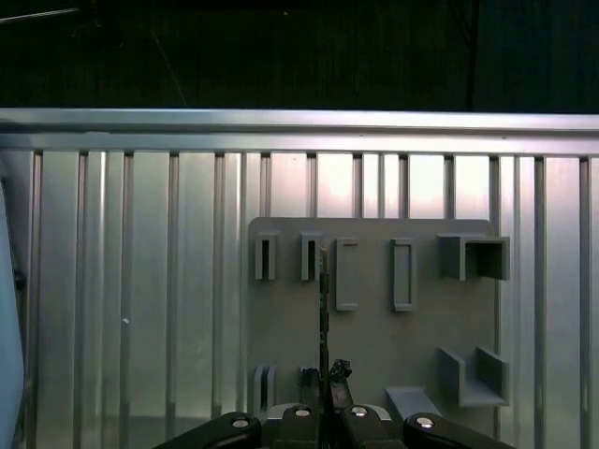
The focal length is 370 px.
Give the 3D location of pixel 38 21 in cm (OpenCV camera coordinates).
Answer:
(-78.4, -62.8, 111.0)

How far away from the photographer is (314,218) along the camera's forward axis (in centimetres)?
31.0

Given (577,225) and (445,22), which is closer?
(577,225)

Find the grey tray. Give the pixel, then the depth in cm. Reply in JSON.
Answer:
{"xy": [374, 345], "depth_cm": 30.9}

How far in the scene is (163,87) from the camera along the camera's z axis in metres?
1.108

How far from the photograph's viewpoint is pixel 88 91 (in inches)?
43.59

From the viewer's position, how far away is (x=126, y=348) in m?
0.314

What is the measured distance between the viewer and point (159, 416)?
12.35 inches

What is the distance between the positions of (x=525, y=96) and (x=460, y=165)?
1.061 m

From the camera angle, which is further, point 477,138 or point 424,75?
point 424,75

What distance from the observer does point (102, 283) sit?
1.030 ft

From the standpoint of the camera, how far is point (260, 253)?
0.292 metres

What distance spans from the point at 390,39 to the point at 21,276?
1.148 metres

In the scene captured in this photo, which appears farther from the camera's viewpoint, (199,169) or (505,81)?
(505,81)

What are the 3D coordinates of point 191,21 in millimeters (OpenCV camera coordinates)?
(-324, -630, 1115)

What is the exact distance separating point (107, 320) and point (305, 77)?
3.216 feet

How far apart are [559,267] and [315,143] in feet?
0.770

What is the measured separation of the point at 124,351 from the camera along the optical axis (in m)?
0.315
